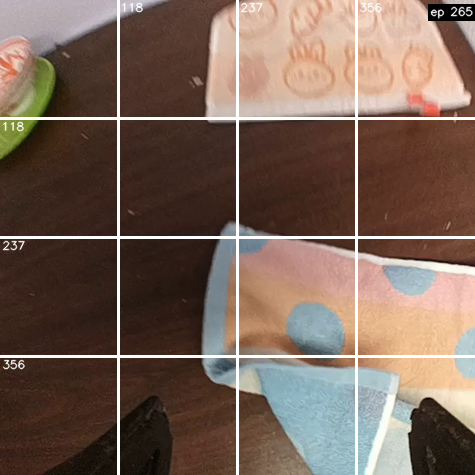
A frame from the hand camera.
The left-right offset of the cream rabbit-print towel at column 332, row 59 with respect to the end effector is 0.041 m right.
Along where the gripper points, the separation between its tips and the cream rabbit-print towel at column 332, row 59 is 0.272 m.
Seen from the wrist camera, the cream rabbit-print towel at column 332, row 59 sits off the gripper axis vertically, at 0.134 m up.
